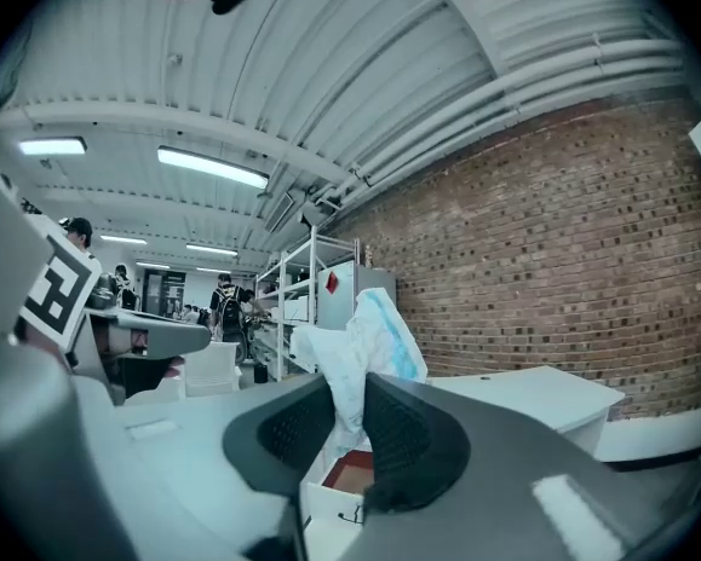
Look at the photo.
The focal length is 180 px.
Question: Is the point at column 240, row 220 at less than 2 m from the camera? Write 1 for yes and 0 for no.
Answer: 0

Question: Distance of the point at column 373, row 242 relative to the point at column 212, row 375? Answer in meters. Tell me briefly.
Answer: That's roughly 1.92 m.

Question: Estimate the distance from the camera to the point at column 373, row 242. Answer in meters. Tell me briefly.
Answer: Maybe 1.97 m.

